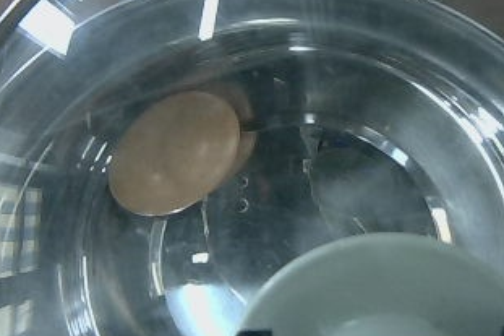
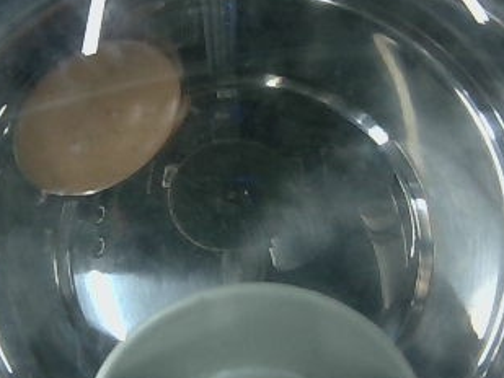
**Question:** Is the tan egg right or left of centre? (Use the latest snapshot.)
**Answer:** left

